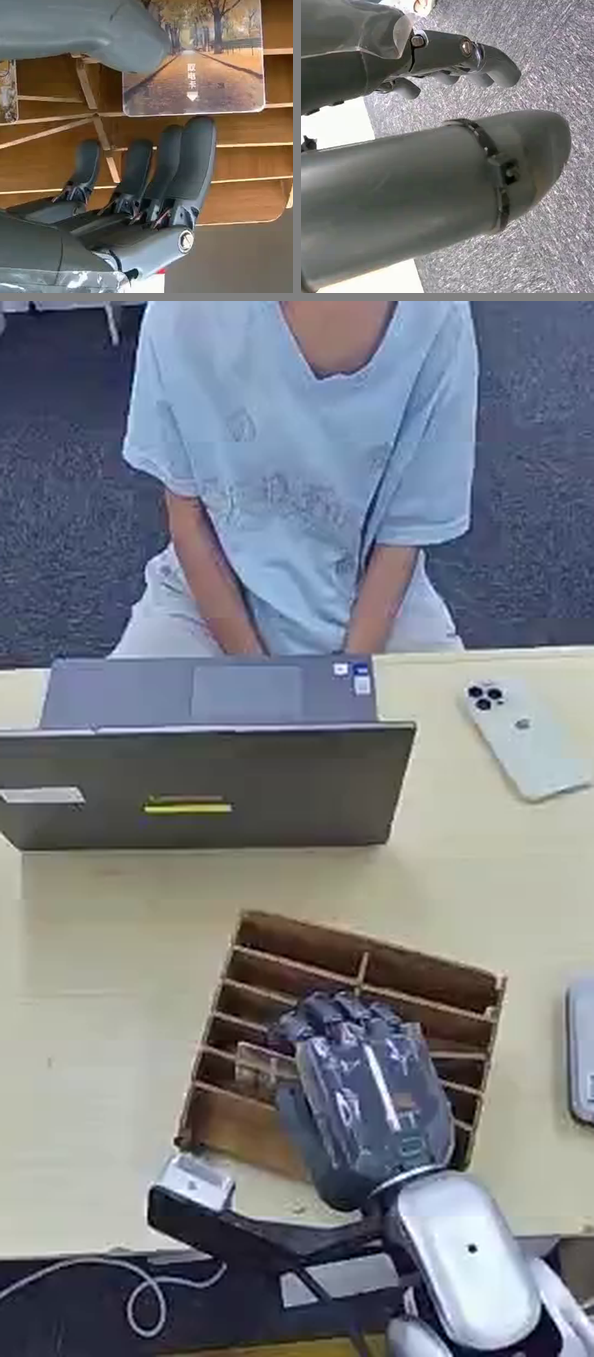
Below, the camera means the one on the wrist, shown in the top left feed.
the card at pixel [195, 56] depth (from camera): 4.7 inches
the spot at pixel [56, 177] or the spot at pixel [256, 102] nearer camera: The spot at pixel [256, 102]
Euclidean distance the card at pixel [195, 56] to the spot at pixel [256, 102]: 1.1 inches
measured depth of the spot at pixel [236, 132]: 6.9 inches
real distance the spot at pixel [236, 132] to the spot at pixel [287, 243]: 6.0 inches
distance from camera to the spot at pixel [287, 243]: 10.8 inches
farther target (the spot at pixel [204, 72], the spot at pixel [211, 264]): The spot at pixel [211, 264]
